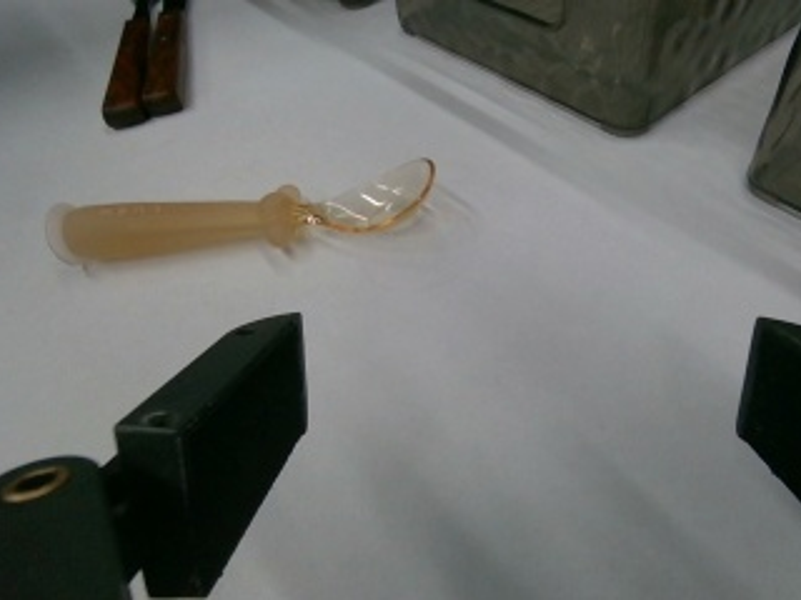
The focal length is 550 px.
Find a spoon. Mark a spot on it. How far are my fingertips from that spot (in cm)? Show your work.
Where the fingertips would meet: at (510, 341), depth ~ 11.2 cm
Spoon: at (131, 231), depth ~ 18.0 cm
Ahead = object depth - fingertip depth = 18.0 - 11.2 = 6.8 cm
Right of the fingertips ~ -12.0 cm
Down from the fingertips ~ -3.2 cm
Straight-line distance = sqrt(ahead**2 + right**2 + down**2) = sqrt(6.8**2 + (-12.0)**2 + (-3.2)**2) = 14.2 cm
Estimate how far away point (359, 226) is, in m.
0.186
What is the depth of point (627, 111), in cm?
20.0
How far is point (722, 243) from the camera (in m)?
0.169
